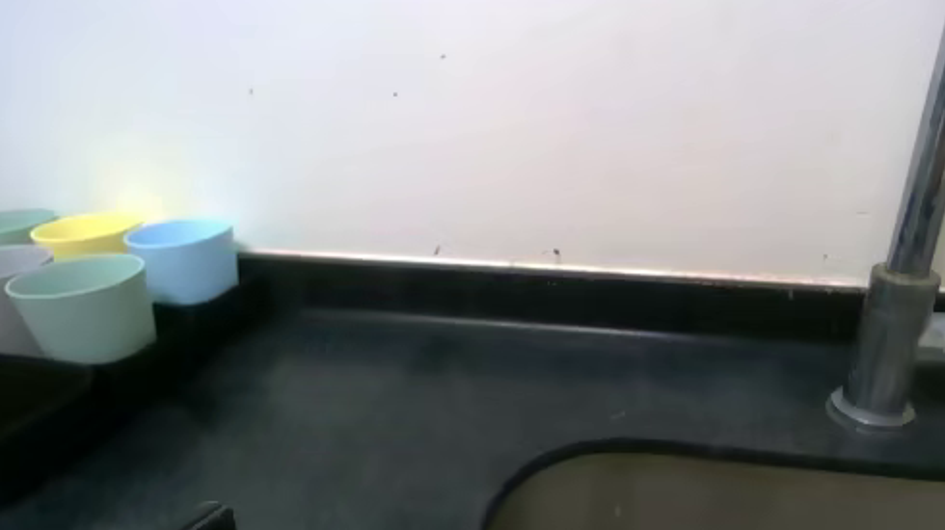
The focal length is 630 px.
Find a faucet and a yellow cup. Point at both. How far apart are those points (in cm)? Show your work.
Faucet: pixel (870, 401), depth ≈ 37.3 cm
Yellow cup: pixel (78, 236), depth ≈ 50.8 cm
Offset across the image ≈ 58.4 cm
Depth offset = 50.8 - 37.3 = 13.5 cm
Distance = √(offset across the image² + depth offset²) = √(58.4² + 13.5²) = 59.9 cm
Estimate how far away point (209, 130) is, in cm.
50.2
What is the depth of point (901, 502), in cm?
33.5
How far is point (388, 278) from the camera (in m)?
0.515
